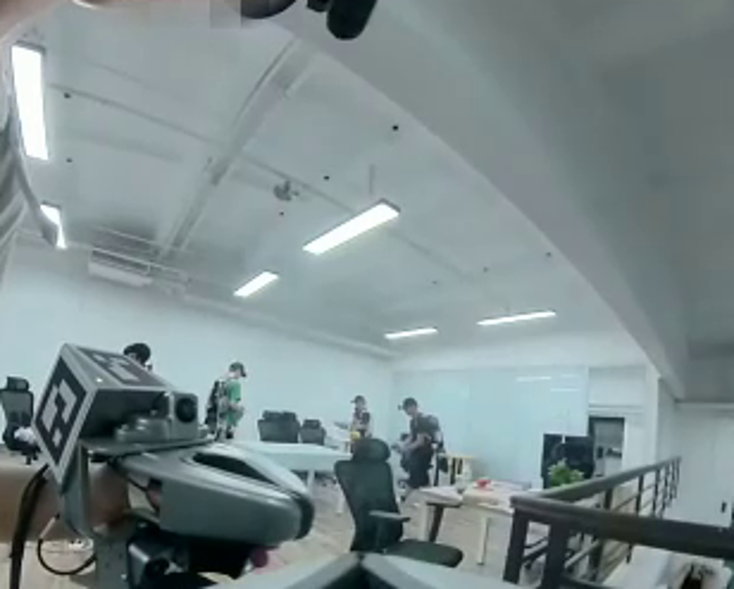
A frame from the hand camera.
The estimated depth of the spot at pixel (215, 261) from the camera is 5.77 metres.
The spot at pixel (75, 211) is at a depth of 4.12 metres.
The spot at pixel (308, 432) appears at a camera distance of 5.92 metres.
Looking through the camera, the spot at pixel (554, 211) is about 1.52 metres away.
Between the spot at pixel (539, 199) and the spot at pixel (389, 184), the object deeper in the scene is the spot at pixel (389, 184).
Measured from the camera, the spot at pixel (303, 211) is 4.52 metres away.
